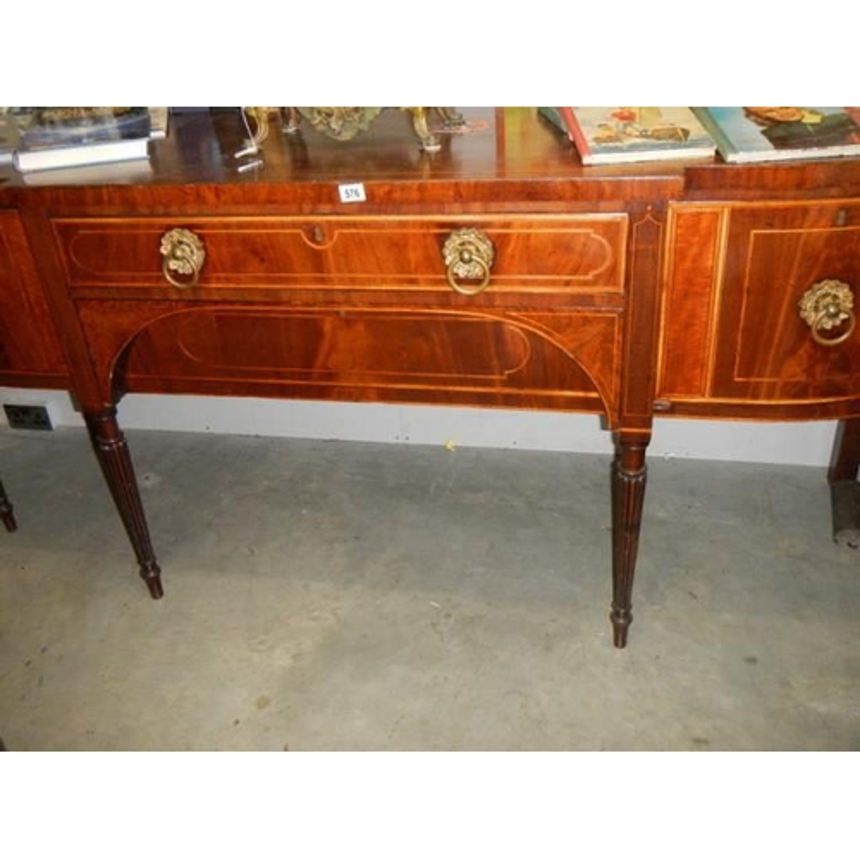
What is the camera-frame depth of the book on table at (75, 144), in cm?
145.4
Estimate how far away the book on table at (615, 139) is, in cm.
124.5
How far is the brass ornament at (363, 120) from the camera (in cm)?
147.9
